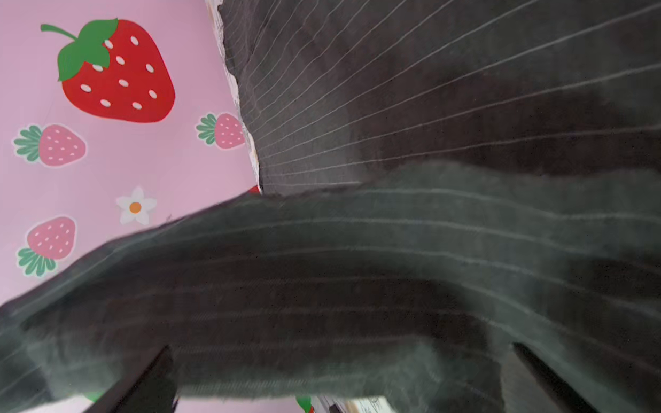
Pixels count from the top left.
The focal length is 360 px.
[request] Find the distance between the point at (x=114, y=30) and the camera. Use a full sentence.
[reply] The distance between the lens and the point at (x=114, y=30) is 610 mm.
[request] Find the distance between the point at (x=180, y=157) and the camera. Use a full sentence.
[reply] The distance between the lens and the point at (x=180, y=157) is 661 mm.
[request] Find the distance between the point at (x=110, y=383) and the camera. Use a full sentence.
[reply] The distance between the lens and the point at (x=110, y=383) is 142 mm.
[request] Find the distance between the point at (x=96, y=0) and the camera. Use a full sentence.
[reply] The distance between the lens and the point at (x=96, y=0) is 597 mm.
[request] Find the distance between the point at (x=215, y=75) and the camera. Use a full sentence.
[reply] The distance between the lens and the point at (x=215, y=75) is 671 mm.
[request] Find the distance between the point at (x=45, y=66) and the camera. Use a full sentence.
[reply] The distance between the lens and the point at (x=45, y=66) is 582 mm.
